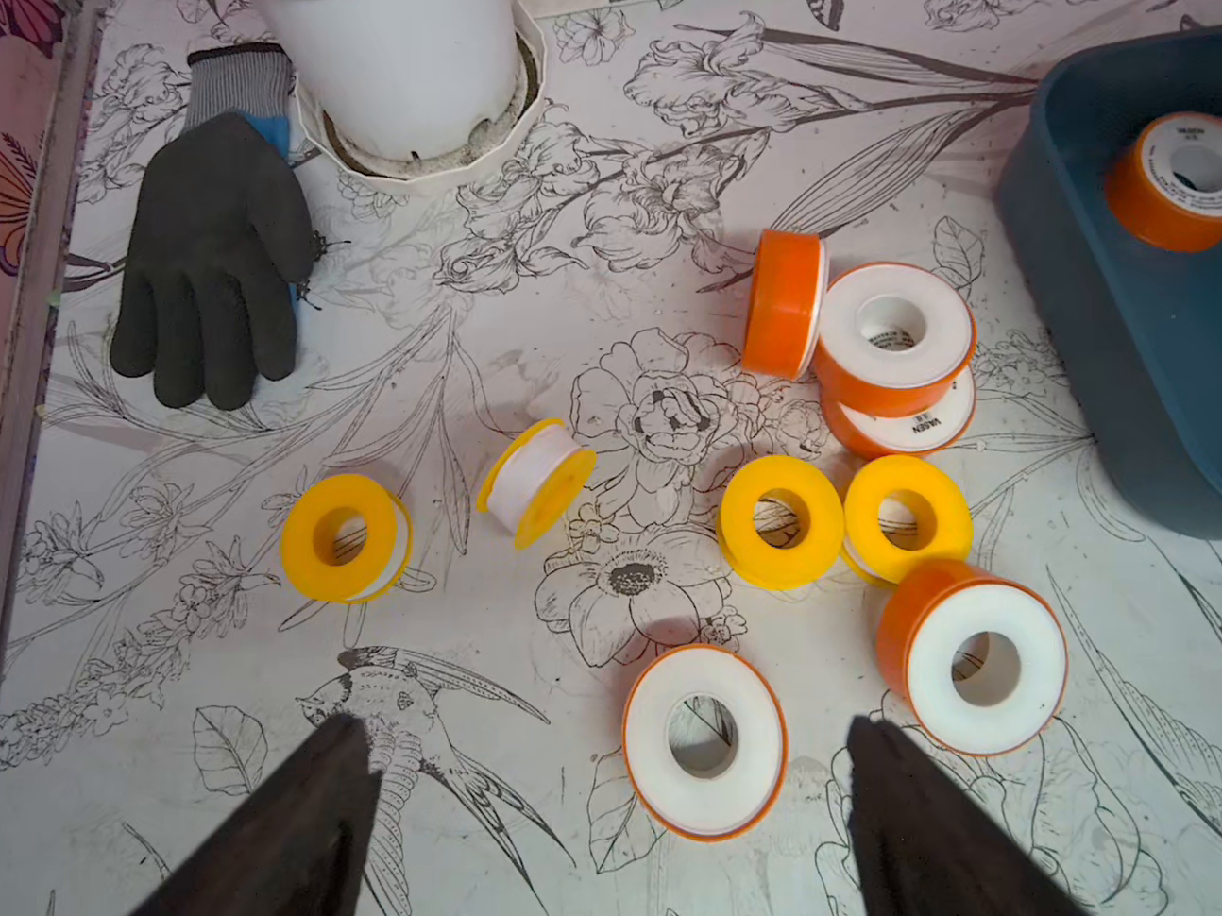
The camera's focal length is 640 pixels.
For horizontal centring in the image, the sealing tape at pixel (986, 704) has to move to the left.
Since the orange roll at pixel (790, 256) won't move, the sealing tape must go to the left in the image to meet it.
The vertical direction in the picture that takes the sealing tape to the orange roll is up.
